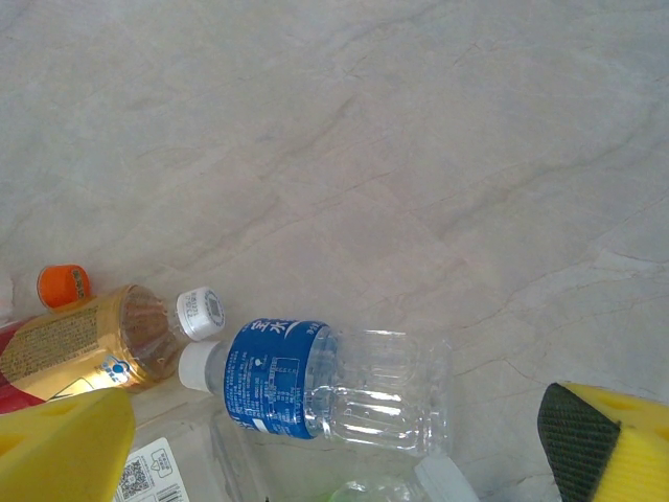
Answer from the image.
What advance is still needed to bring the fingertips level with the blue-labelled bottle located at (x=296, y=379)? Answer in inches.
3.5 inches along the approach axis.

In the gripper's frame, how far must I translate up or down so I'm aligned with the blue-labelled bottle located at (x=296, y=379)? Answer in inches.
Shift 3.0 inches down.

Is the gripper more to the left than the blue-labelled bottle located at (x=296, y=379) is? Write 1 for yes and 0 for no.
0

